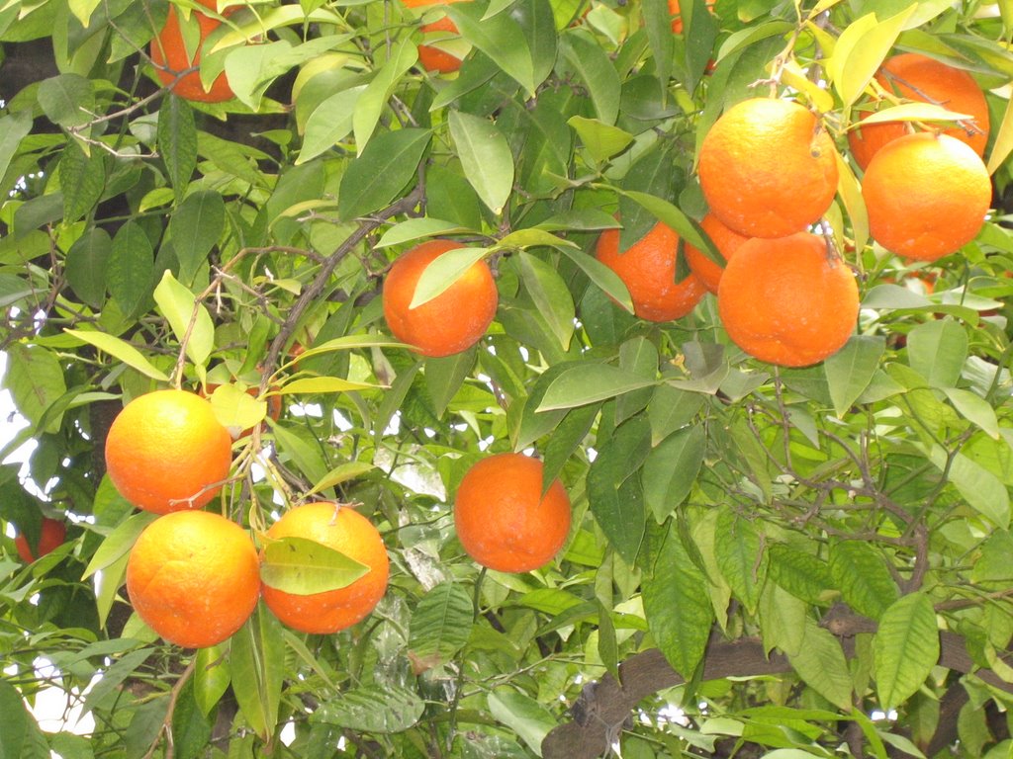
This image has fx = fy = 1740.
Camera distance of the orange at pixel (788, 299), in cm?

88.3 centimeters.

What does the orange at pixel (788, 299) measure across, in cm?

7.2 centimeters.

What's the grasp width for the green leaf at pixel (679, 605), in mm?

43 millimeters.

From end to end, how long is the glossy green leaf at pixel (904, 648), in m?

0.073 meters.

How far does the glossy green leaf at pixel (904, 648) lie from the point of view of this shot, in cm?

107.6 centimeters.

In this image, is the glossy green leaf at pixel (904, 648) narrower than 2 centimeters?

No.

